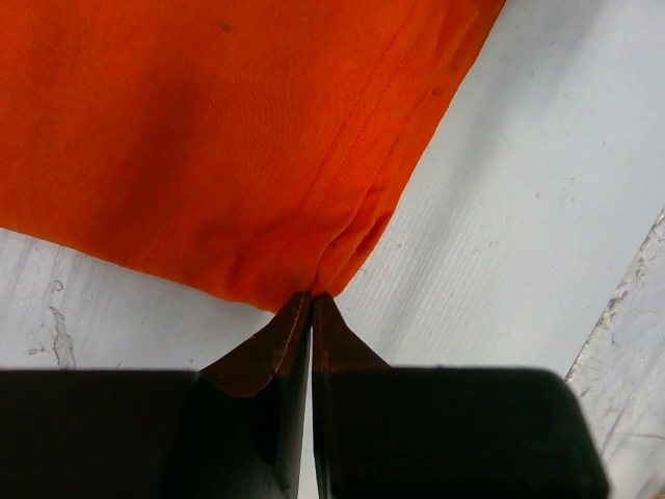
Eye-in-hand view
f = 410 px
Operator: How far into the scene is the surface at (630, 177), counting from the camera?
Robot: 23 cm, roughly.
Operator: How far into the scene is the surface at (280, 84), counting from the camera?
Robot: 14 cm, roughly.
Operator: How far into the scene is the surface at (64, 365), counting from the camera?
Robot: 15 cm, roughly.
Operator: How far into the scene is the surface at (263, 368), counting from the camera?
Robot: 8 cm, roughly.
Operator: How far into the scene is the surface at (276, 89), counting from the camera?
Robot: 14 cm, roughly.
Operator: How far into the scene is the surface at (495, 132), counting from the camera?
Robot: 19 cm, roughly.
